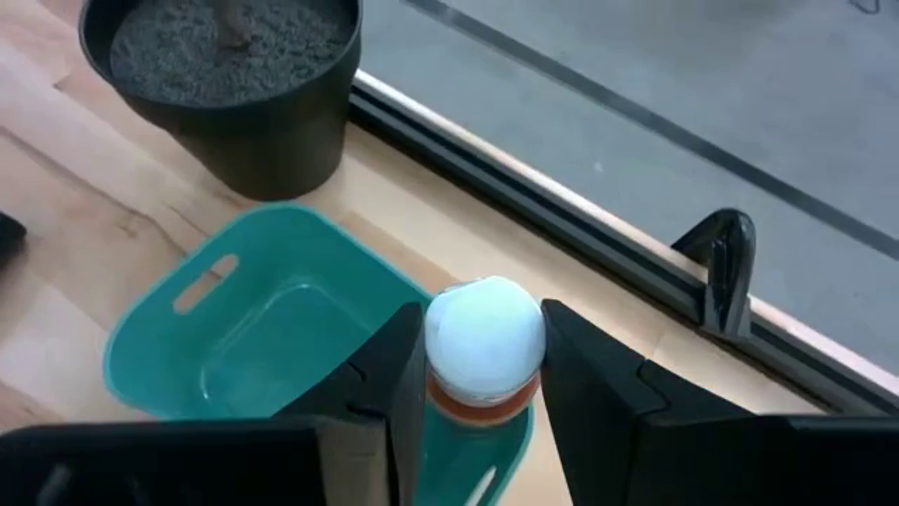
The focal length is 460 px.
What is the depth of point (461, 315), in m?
0.10
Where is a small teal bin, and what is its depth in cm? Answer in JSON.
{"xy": [240, 338], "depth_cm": 23.4}
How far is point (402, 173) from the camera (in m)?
0.29
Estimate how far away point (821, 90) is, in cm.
167.2
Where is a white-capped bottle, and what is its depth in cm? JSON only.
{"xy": [483, 345], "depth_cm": 9.6}
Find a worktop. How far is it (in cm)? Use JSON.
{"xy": [84, 241], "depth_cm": 25.4}
